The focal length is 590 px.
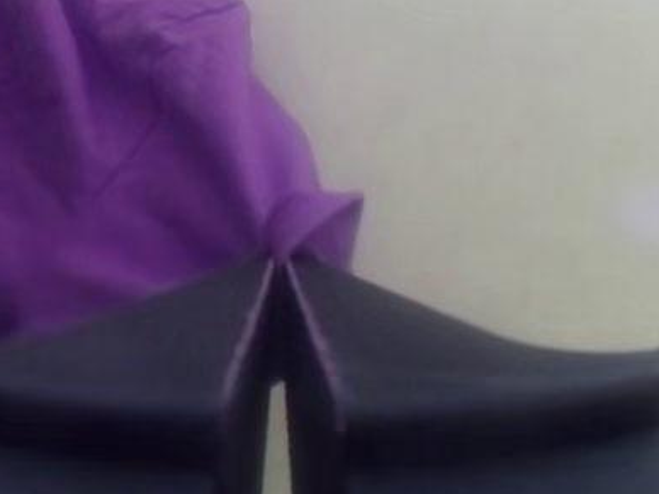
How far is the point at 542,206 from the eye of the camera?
0.792 ft

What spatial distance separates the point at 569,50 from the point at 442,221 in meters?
0.105

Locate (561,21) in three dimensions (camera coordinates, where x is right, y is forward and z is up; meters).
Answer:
(0.116, 0.255, 0.105)

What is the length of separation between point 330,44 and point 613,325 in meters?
0.187

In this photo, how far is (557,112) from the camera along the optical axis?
0.248m

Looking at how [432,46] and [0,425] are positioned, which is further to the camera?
[432,46]

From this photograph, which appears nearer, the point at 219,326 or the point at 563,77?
the point at 219,326

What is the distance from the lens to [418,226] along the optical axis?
24.9 cm

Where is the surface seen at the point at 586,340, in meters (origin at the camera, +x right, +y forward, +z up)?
(0.107, 0.227, -0.043)

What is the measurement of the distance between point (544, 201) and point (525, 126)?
3.6 centimetres

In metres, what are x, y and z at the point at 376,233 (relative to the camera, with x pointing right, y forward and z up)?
(0.020, 0.251, 0.006)

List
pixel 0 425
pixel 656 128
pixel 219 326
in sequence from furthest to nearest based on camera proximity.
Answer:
pixel 656 128, pixel 219 326, pixel 0 425

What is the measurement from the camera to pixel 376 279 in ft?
0.811

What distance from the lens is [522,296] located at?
0.236 m

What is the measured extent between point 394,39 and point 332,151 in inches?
2.55

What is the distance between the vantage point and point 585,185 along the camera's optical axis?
239mm

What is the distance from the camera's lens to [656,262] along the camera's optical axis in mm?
227

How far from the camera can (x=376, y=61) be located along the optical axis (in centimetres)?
26.8

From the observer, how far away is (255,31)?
11.12 inches

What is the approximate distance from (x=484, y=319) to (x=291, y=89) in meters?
0.140

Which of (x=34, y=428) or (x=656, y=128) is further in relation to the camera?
(x=656, y=128)

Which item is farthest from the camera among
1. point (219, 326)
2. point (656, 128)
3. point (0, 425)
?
point (656, 128)

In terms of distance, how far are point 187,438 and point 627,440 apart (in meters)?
0.036
